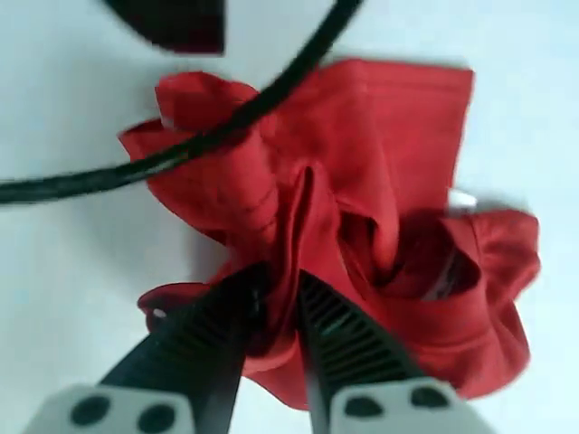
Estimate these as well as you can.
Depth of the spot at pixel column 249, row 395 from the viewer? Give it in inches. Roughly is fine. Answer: The spot at pixel column 249, row 395 sits about 9 inches away.
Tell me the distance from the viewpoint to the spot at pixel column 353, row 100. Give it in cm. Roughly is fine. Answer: It's roughly 19 centimeters from the lens.
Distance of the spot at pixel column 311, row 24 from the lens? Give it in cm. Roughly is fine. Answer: Looks like 20 centimeters.
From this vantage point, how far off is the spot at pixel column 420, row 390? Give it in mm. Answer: About 78 millimeters from the camera.
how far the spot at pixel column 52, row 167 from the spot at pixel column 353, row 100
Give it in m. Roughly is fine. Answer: My estimate is 0.14 meters.
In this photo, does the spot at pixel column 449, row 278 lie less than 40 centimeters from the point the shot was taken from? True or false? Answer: True.
